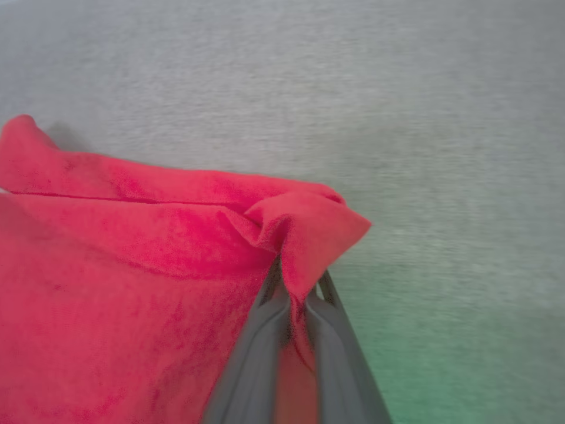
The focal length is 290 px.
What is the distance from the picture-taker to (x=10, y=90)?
19.8cm

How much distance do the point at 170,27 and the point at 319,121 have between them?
128 mm

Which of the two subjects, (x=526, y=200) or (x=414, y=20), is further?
(x=414, y=20)

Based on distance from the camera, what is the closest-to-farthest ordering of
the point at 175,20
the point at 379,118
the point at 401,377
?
the point at 401,377
the point at 379,118
the point at 175,20

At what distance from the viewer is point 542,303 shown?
0.109 meters

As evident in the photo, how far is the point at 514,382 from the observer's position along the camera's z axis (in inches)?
4.07

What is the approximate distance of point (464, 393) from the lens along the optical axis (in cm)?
10.5

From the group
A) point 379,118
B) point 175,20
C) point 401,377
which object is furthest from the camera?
point 175,20

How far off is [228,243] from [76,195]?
0.272 ft

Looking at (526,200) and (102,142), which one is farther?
(102,142)

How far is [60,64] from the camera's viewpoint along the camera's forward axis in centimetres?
19.8

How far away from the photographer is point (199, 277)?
0.406ft

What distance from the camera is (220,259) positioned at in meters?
0.122

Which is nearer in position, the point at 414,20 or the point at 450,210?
the point at 450,210

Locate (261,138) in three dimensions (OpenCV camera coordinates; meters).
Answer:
(-0.011, -0.038, 0.150)

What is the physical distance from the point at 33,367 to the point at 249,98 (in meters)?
0.160

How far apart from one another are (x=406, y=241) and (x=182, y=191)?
102mm

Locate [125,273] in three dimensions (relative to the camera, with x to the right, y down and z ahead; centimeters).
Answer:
(-6.9, 2.7, 12.9)

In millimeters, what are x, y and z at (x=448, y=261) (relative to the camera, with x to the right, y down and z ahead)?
(70, 21, 118)

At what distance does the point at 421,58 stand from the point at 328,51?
1.99 inches

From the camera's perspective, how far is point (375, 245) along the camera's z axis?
0.410 feet

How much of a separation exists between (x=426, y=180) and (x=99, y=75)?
0.670 ft

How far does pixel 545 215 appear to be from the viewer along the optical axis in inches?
4.65
